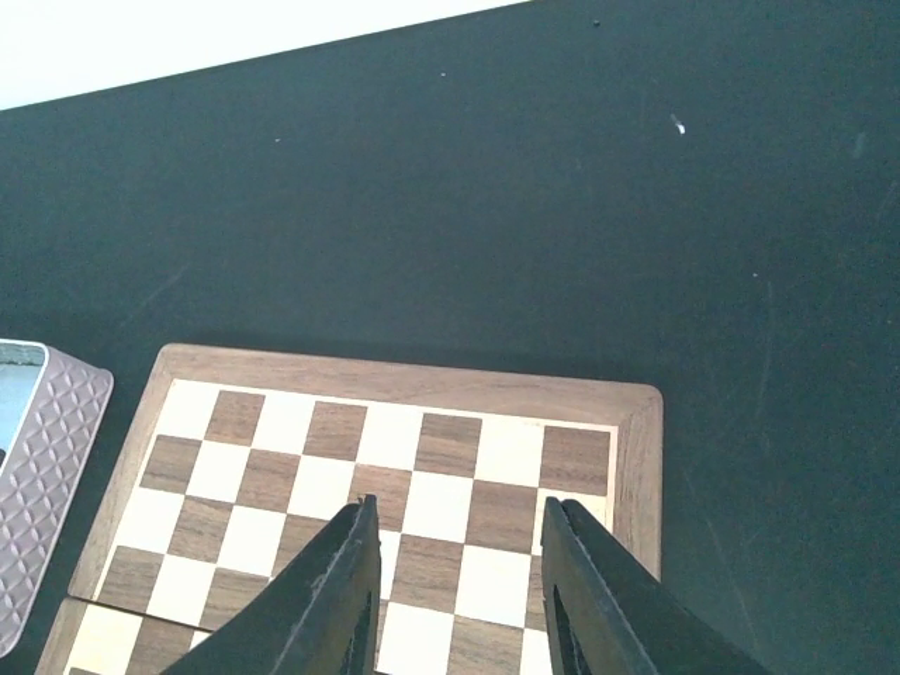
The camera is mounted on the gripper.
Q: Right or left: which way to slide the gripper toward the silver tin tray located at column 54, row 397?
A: left
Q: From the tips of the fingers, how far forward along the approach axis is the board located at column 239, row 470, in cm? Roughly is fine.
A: 16
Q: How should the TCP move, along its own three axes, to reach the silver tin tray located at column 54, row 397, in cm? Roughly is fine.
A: 24 left; 10 down; 20 forward
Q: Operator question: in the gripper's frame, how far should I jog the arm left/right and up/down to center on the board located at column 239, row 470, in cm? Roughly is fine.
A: 11 left; 12 down
